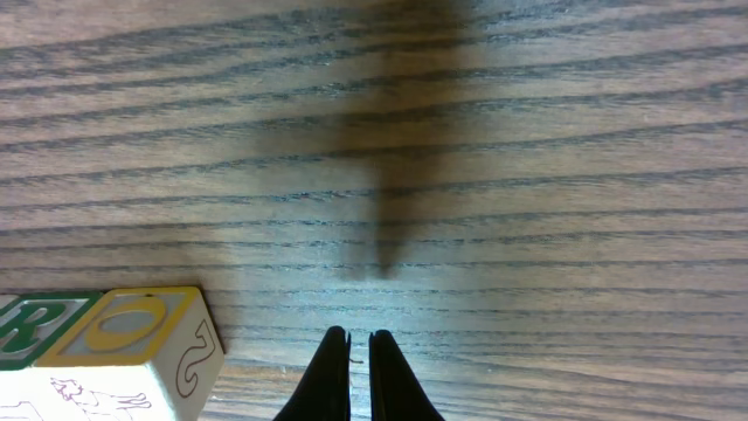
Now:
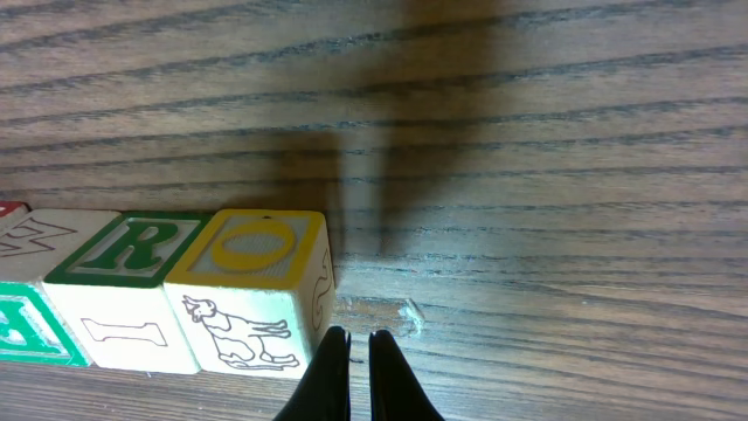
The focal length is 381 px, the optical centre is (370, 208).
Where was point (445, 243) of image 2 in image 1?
[365, 320]
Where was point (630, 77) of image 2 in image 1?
[500, 194]
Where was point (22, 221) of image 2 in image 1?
out of view
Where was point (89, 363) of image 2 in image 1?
out of view
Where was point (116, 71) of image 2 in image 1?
[69, 172]
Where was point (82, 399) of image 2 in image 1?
out of view
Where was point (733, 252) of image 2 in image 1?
[601, 327]
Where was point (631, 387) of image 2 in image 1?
out of view
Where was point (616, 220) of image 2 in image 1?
[506, 302]
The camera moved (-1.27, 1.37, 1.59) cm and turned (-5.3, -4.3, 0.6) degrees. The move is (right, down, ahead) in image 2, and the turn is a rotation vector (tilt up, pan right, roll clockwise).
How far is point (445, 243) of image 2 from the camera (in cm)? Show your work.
Match in image 1: (365, 320)
Lens distortion: small
With the camera's turn undone = (365, 320) rotated by (5.3, 4.3, -0.6) degrees = (394, 283)
Parallax in x = 394 − 445 = -51 px
Pixels from centre = 394 − 370 = 24 px
Depth = (focal length × move right − pixels from centre × move ahead) / parallax = (381 × (-1.27) − 24 × 1.59) / (-51) = (-483.87 − 38.16) / (-51) = -522.03 / (-51) = 10.2 cm
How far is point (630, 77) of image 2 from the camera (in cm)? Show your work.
Match in image 1: (500, 194)
Lens distortion: small
With the camera's turn undone = (500, 194) rotated by (5.3, 4.3, -0.6) degrees = (534, 156)
Parallax in x = 534 − 630 = -96 px
Pixels from centre = 534 − 370 = 164 px
Depth = (focal length × move right − pixels from centre × move ahead) / parallax = (381 × (-1.27) − 164 × 1.59) / (-96) = (-483.87 − 260.76) / (-96) = -744.63 / (-96) = 7.8 cm
